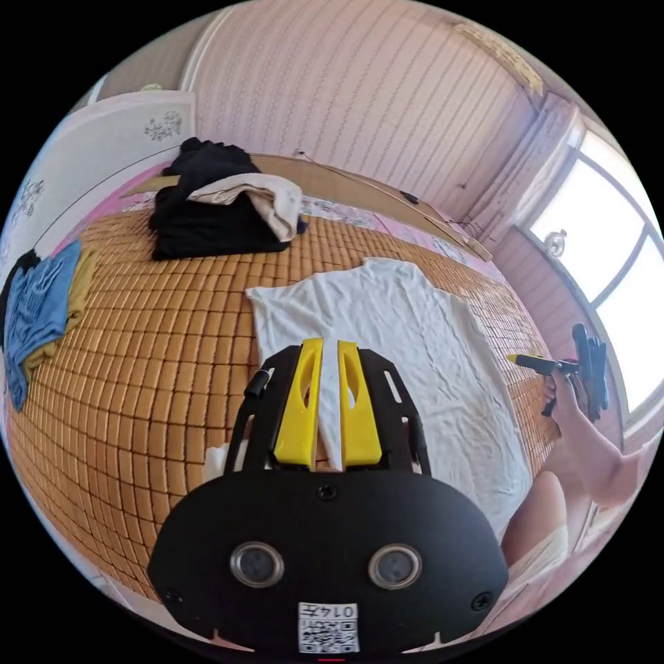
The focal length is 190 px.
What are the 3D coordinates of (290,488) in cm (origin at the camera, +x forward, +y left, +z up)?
(4.6, 1.3, -4.3)

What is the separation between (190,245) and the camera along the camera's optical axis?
11.13 inches

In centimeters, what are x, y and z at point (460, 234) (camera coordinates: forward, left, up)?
(111.9, -91.4, 76.5)

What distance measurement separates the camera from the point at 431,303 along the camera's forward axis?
17.57 inches

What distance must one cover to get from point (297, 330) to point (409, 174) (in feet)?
5.977

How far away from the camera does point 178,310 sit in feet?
0.773

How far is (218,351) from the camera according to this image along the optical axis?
8.98 inches

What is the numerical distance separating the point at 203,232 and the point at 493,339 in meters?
0.797

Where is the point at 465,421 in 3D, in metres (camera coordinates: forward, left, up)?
(0.288, -0.237, -0.148)

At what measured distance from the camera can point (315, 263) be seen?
38.3 centimetres

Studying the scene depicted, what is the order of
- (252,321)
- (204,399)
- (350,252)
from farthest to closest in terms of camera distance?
1. (350,252)
2. (252,321)
3. (204,399)

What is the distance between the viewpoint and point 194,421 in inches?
6.85

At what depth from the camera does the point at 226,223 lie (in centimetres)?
31.0

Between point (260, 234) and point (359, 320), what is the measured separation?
0.259 meters

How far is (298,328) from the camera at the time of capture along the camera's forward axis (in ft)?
0.923

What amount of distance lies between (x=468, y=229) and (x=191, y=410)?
234.8cm

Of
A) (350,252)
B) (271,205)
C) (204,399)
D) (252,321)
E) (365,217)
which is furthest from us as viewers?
(365,217)

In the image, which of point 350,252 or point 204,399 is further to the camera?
point 350,252

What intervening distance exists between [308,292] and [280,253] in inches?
4.89

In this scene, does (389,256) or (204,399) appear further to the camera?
(389,256)

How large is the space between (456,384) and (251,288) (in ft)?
1.331

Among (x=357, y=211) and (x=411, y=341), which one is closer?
(x=411, y=341)

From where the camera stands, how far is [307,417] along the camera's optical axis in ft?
0.240
